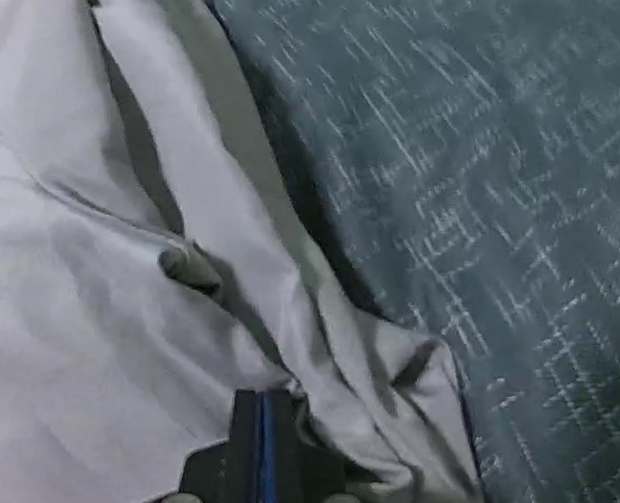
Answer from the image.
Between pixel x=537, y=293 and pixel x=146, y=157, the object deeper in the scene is pixel x=146, y=157.
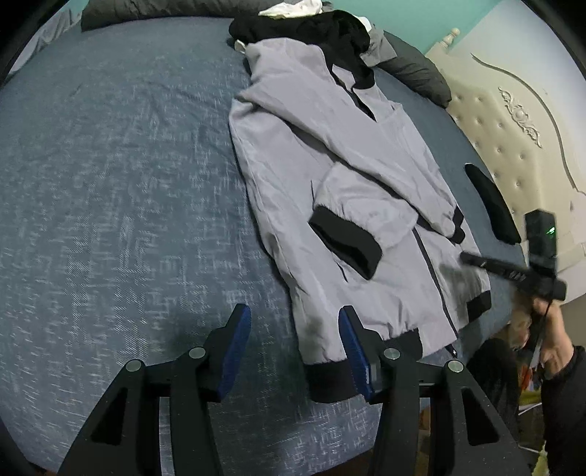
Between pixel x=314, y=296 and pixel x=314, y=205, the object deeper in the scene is pixel x=314, y=205.
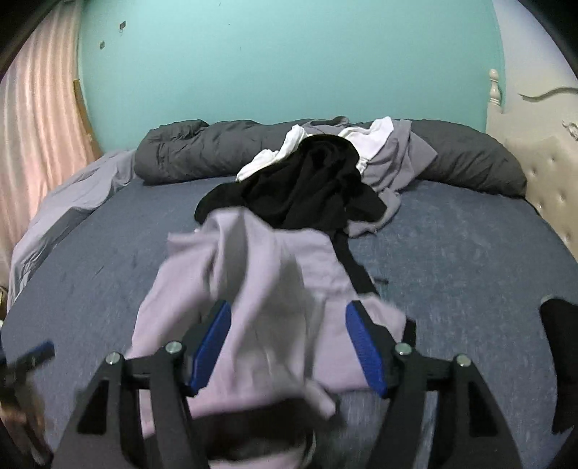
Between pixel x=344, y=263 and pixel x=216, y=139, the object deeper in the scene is pixel x=216, y=139.
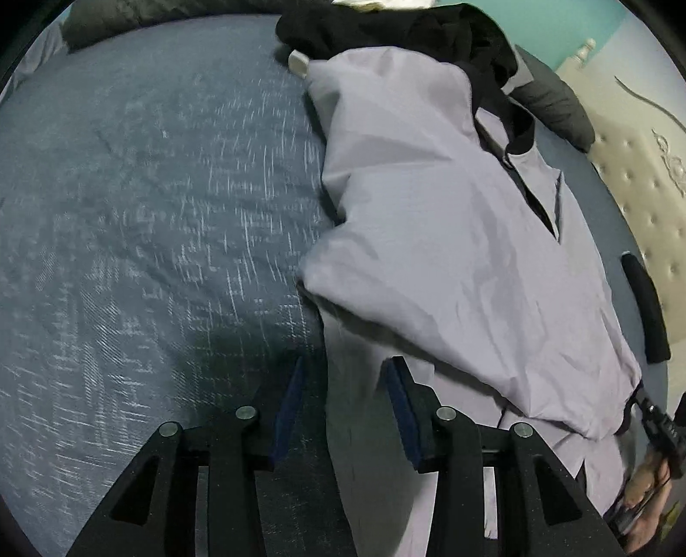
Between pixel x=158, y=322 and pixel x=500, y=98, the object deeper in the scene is pixel x=500, y=98.
